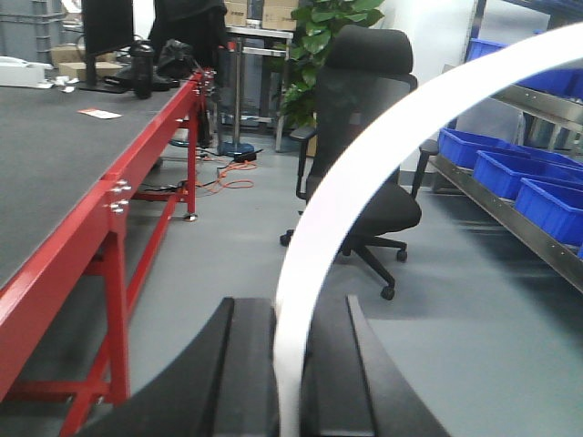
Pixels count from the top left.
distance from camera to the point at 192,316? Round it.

179 cm

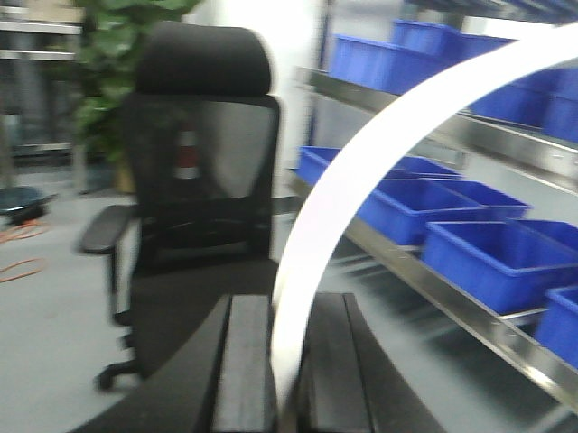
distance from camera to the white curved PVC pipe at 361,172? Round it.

9 cm

